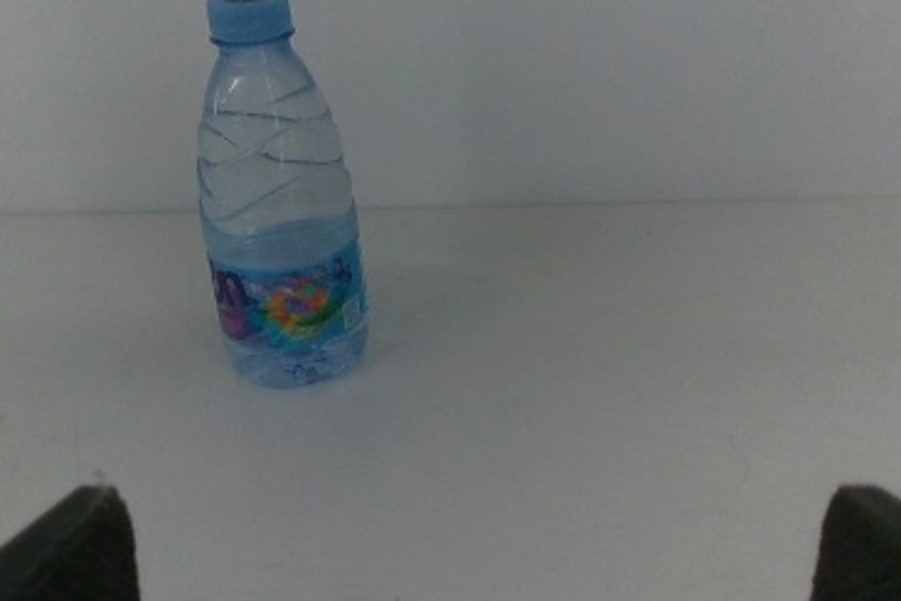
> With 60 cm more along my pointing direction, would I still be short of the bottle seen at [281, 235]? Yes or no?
no
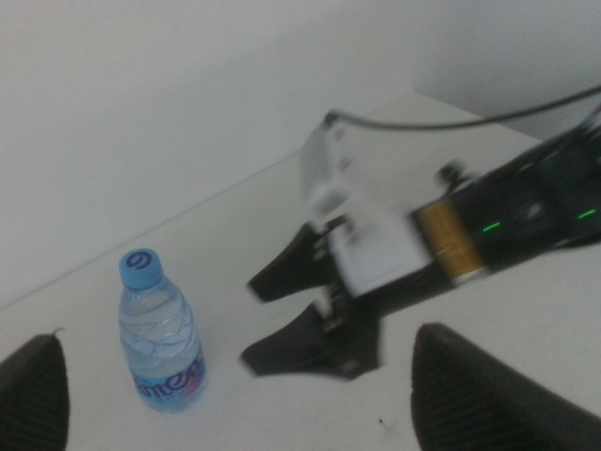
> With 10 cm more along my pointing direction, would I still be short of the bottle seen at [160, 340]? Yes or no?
yes
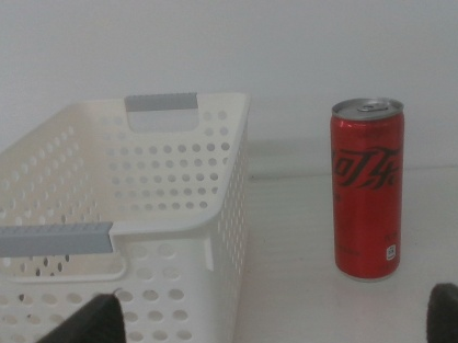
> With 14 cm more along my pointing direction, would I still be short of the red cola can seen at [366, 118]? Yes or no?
yes
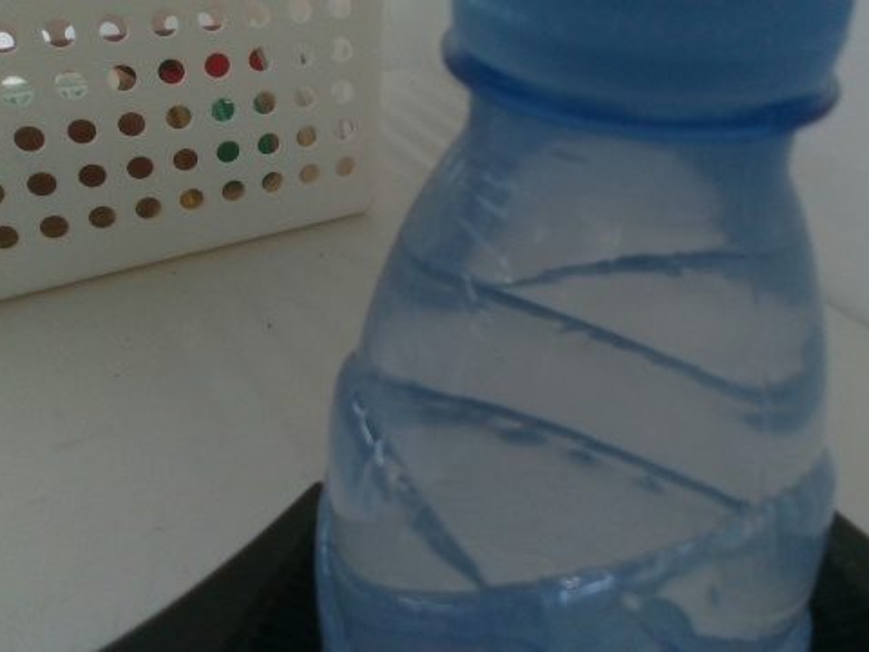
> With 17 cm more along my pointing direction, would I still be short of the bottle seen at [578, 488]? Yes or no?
no
